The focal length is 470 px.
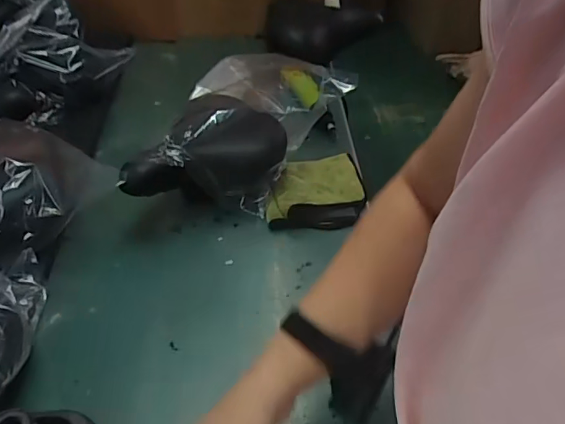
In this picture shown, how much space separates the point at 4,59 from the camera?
0.79 metres

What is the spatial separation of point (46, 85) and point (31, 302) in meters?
0.41

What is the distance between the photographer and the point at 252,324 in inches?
23.13

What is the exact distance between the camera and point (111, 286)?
62.6 centimetres

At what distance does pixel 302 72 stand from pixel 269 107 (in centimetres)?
8.7

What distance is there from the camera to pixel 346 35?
40.47 inches

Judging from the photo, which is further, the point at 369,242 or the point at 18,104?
the point at 18,104

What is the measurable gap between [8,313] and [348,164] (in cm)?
50.1

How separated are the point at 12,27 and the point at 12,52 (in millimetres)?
82

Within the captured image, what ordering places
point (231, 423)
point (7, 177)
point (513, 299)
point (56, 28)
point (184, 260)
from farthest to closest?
point (56, 28) → point (184, 260) → point (7, 177) → point (231, 423) → point (513, 299)

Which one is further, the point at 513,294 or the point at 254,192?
the point at 254,192

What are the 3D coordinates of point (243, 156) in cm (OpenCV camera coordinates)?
(-5.5, -7.9, 67.9)

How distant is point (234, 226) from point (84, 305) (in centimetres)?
21.9

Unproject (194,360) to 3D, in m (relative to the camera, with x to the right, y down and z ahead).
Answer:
(-0.100, 0.170, 0.556)

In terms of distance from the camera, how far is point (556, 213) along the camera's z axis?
18.3 centimetres

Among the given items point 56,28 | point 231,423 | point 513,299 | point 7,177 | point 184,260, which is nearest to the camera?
point 513,299

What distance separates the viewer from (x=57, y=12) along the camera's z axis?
0.94 meters

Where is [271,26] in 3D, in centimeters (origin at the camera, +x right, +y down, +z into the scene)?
(-2.4, -41.8, 105.0)

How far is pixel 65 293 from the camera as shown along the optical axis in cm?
64.5

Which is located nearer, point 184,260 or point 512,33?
point 512,33

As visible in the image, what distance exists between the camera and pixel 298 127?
0.84 m

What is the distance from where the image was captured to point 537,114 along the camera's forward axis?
183mm

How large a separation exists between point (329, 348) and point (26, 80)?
0.70 m
